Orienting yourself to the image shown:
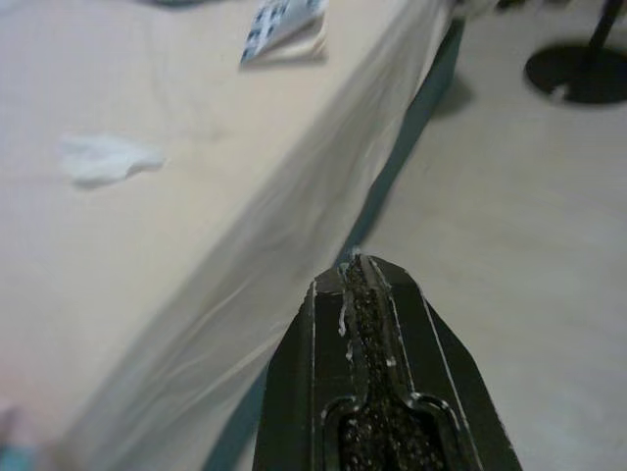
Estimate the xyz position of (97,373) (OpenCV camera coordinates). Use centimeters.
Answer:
(-19.4, 12.2, 35.1)

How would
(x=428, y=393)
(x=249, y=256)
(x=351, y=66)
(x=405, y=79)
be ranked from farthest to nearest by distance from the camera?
(x=405, y=79) → (x=351, y=66) → (x=249, y=256) → (x=428, y=393)

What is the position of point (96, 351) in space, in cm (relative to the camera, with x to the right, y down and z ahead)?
(-20.2, 10.6, 36.4)

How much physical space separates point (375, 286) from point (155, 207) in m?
0.436

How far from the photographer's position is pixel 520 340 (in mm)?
805

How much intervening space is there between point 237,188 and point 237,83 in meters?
0.209

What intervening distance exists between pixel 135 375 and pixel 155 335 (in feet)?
0.127

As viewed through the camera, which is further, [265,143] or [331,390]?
[265,143]

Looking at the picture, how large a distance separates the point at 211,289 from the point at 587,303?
78.1 cm

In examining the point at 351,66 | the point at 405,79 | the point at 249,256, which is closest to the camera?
the point at 249,256

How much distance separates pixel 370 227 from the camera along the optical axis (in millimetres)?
937

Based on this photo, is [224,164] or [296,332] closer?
[296,332]

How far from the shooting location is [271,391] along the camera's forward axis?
0.065 meters

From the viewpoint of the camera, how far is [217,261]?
1.408 ft

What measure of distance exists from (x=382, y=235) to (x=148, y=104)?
553 mm

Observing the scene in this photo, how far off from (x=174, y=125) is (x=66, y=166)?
14.9 cm

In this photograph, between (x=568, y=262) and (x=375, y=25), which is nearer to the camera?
(x=375, y=25)

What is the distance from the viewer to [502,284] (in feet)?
2.760

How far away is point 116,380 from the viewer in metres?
0.357

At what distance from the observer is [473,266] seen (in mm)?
859

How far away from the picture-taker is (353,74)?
1.922 feet

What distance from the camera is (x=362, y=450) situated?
0.187ft

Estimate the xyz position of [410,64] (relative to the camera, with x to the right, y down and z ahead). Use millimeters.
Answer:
(173, -317, 741)
